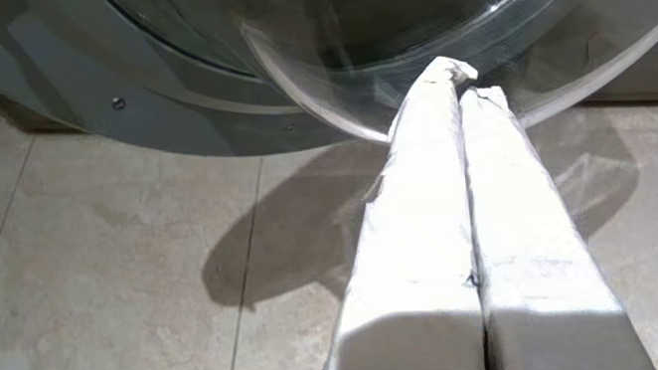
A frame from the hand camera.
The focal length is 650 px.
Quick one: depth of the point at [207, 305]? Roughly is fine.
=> 0.81 m
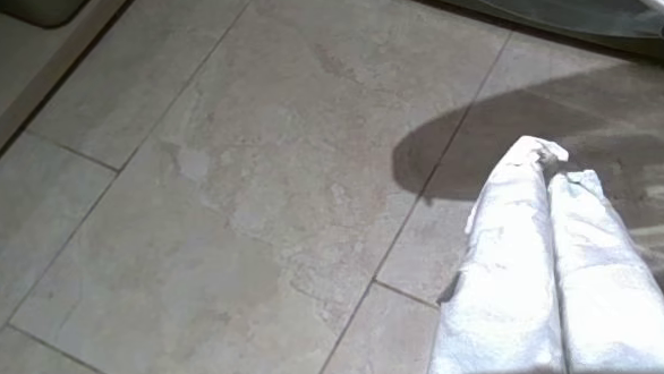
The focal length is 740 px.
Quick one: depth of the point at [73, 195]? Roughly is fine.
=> 0.93 m
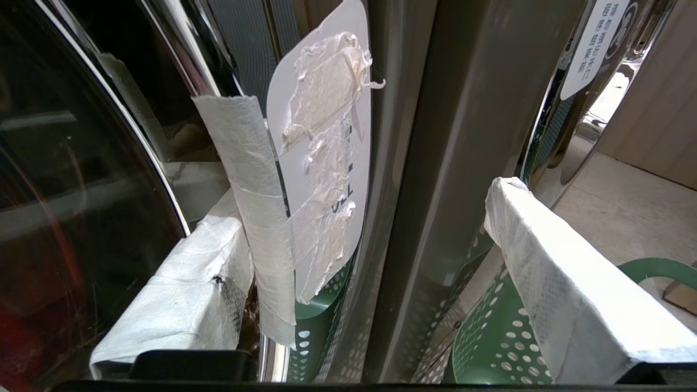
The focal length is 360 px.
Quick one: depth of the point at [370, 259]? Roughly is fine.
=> 0.35 m
